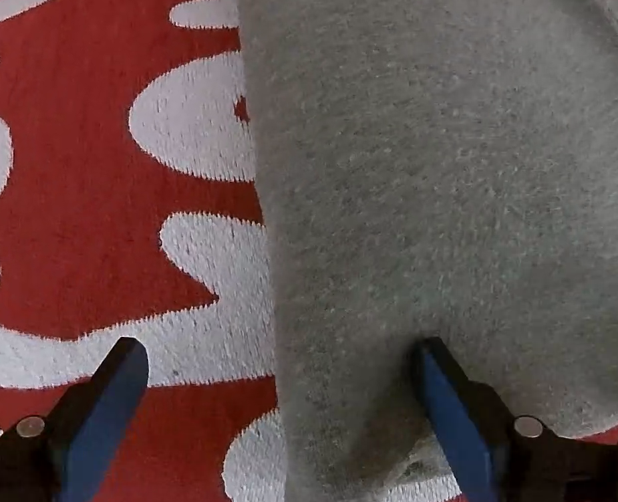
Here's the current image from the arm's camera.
Q: Is a grey garment visible?
A: yes
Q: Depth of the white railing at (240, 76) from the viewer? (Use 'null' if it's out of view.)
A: null
Q: From point (582, 307), how far is point (508, 310)?
A: approx. 3.6 centimetres
